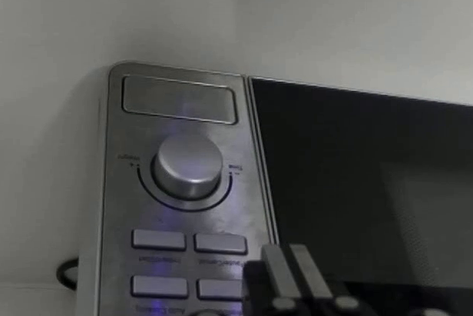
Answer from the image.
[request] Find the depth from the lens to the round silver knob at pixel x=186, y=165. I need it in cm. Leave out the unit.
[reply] 23.3
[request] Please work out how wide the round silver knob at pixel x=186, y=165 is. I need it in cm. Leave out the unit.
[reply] 3.1
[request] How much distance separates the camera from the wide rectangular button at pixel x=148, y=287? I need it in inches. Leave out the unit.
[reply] 8.2
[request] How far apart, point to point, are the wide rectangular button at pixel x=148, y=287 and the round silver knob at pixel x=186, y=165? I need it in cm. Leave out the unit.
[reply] 5.8
